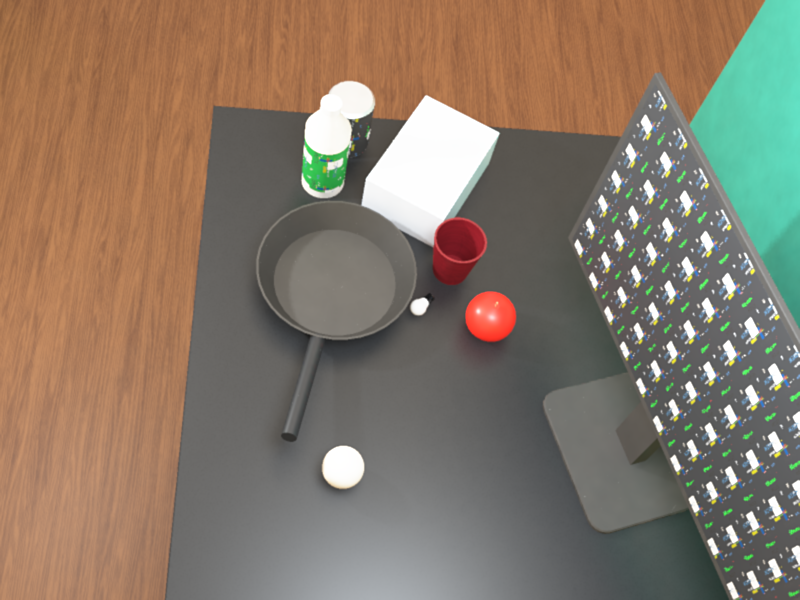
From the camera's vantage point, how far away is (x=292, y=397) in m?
1.358

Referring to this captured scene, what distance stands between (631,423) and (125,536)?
3.654 feet

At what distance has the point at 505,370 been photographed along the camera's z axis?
4.872 feet

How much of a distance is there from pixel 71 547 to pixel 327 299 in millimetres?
882

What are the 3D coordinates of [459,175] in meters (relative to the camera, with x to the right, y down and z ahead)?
(0.093, -0.194, 1.544)

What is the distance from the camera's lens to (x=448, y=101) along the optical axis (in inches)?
105.05

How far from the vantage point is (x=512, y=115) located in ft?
8.775

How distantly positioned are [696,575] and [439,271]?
1.867 ft

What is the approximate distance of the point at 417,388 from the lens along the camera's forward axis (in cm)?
145.2

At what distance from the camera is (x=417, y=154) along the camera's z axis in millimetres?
1553

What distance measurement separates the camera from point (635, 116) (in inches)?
47.23

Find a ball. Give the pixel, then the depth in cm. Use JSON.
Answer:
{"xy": [343, 467], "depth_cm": 132.1}

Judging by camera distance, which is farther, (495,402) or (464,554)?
(495,402)

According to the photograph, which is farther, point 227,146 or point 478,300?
point 227,146

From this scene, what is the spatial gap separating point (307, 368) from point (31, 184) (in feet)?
4.255

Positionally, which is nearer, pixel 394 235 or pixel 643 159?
pixel 643 159

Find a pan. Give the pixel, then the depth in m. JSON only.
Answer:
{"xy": [333, 280], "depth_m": 1.515}

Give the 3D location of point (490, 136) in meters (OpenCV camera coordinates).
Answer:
(0.145, -0.262, 1.589)

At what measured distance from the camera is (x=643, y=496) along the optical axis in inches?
55.39
